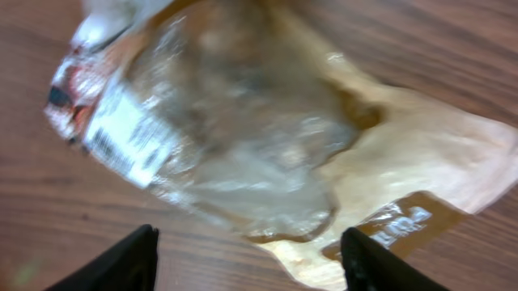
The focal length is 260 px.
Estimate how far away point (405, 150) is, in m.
0.104
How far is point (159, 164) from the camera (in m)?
0.118
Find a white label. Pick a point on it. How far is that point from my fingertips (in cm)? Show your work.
Where the fingertips would meet: at (256, 240), depth ≈ 9.5 cm
White label: at (130, 138), depth ≈ 11.3 cm
Ahead = object depth - fingertip depth = 11.3 - 9.5 = 1.8 cm
Right of the fingertips ≈ -5.4 cm
Down from the fingertips ≈ -3.7 cm
Distance = sqrt(ahead^2 + right^2 + down^2) = sqrt(1.8^2 + (-5.4)^2 + (-3.7)^2) = 6.8 cm
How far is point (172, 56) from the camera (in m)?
0.095
